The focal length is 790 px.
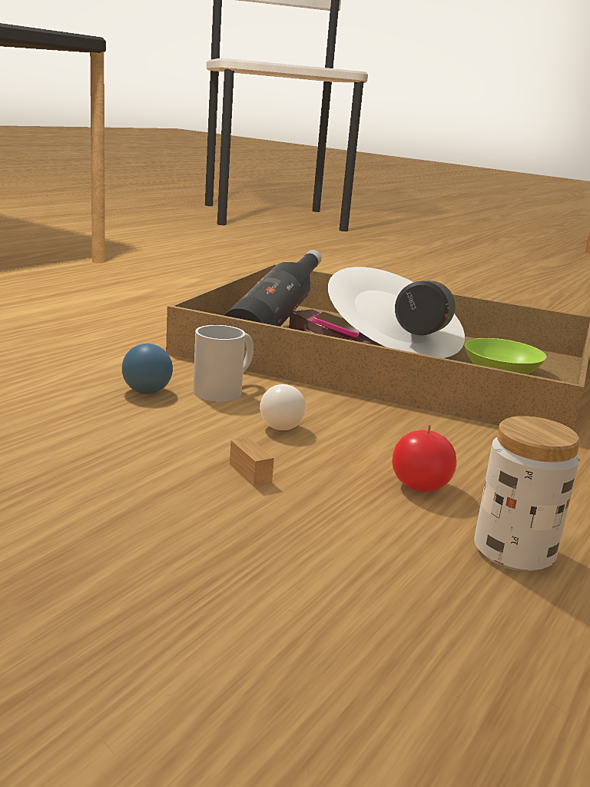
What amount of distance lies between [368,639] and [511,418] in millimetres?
248

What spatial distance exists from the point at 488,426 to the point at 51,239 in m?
1.318

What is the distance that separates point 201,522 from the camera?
2.468 ft

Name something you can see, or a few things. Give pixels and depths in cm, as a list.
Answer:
- block (251, 461): 82.6 cm
- ball (147, 368): 100.7 cm

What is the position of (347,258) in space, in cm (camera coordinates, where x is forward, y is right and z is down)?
(203.1, 13.6, -34.8)

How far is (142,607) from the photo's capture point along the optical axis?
0.624m

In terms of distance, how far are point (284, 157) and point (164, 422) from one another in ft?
13.773

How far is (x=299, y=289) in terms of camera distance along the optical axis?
1.302 metres

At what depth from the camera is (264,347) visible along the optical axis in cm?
114.0

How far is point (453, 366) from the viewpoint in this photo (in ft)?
3.422

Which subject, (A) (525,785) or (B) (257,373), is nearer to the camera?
(A) (525,785)

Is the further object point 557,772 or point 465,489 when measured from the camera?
point 465,489

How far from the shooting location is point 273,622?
24.39 inches

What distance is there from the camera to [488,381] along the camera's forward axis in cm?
103.2

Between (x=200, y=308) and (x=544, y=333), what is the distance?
598 millimetres

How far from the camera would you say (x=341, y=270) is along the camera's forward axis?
52.84 inches

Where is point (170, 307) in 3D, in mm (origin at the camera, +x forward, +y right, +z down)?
(1178, -186, -128)

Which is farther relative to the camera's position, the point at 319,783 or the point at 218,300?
the point at 218,300
